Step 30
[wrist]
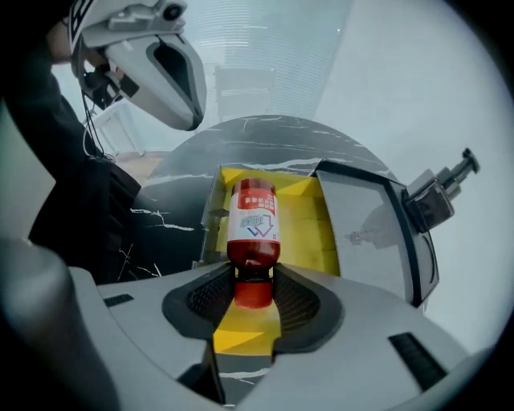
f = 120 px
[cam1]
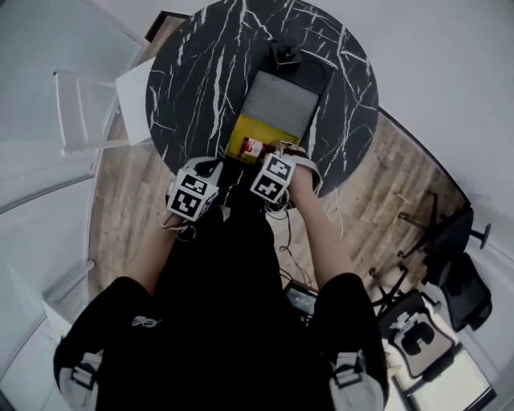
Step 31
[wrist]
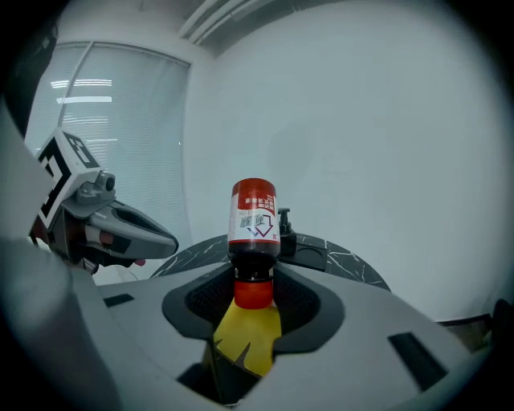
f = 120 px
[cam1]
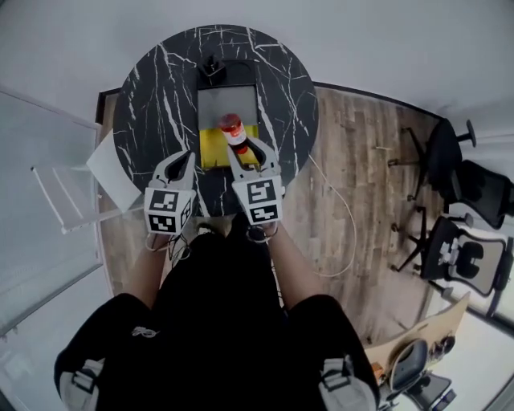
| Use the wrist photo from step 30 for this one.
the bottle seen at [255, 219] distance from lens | 10.0 cm |
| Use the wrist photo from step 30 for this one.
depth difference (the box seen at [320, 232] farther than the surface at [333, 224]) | 5.2 cm |
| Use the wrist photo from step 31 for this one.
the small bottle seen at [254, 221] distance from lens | 10.2 cm |
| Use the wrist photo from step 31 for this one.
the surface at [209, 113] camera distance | 86.9 cm |
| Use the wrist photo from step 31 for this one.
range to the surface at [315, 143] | 59.9 cm |
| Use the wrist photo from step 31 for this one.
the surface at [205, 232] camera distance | 106.8 cm |
